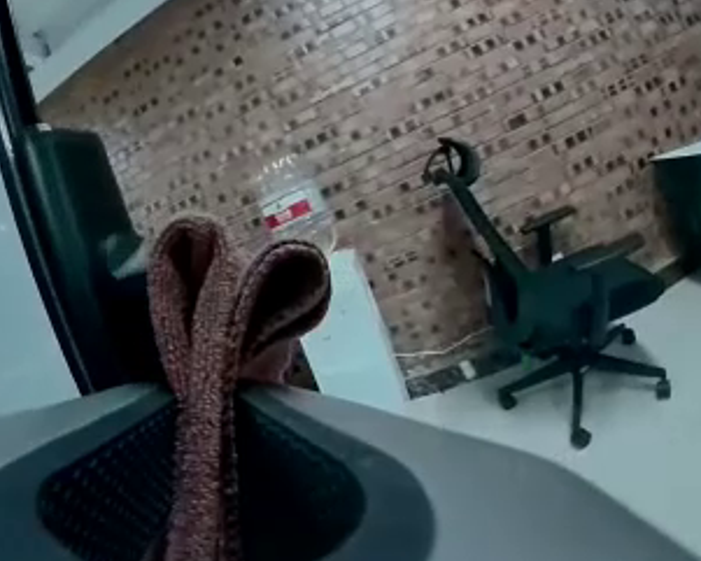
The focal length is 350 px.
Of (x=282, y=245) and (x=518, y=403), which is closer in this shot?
(x=282, y=245)

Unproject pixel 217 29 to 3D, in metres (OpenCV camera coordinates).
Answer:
(-0.533, -1.161, 1.285)

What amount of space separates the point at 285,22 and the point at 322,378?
1499 mm

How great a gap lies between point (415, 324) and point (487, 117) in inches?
36.59

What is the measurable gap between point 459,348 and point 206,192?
136.5 cm

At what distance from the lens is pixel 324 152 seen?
1468mm

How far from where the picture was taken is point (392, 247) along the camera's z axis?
5.189ft

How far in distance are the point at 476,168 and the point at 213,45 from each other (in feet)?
4.078

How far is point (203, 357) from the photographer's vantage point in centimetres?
9.4

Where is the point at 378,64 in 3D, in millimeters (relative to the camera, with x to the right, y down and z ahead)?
(170, -890, 1366)

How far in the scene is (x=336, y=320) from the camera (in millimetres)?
1281

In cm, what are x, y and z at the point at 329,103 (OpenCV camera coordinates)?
(-5.3, -74.6, 140.9)

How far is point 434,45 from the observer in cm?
134.9

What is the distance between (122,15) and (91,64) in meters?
0.319

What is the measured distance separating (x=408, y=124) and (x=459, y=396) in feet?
3.843

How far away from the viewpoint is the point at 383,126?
1.442 meters

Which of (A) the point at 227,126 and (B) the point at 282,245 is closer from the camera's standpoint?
(B) the point at 282,245

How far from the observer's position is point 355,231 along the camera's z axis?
1.562 metres

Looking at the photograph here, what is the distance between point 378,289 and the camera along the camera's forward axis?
1628 millimetres

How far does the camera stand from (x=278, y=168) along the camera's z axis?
1.171 m

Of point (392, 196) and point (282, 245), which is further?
point (392, 196)
